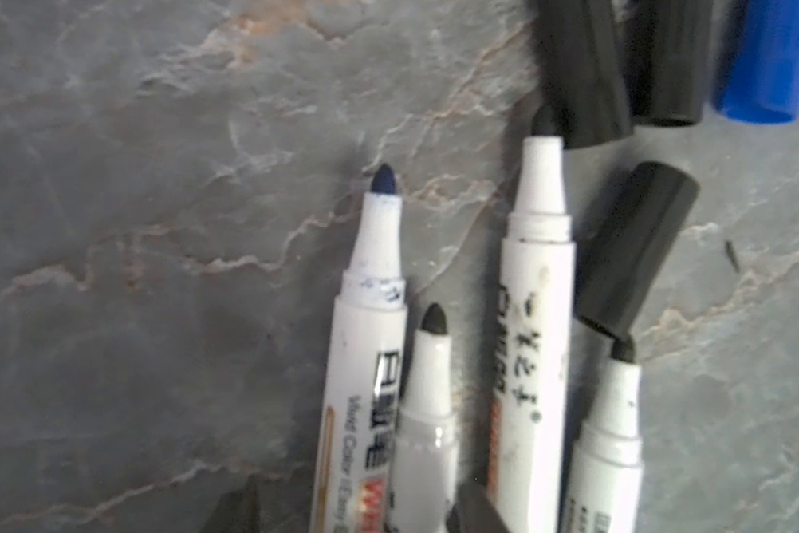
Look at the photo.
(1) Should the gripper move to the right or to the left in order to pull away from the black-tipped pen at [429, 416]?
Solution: left
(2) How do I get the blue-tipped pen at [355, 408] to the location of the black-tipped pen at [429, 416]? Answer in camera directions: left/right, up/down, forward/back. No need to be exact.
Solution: right 14 millimetres, then down 2 millimetres, then forward 0 millimetres
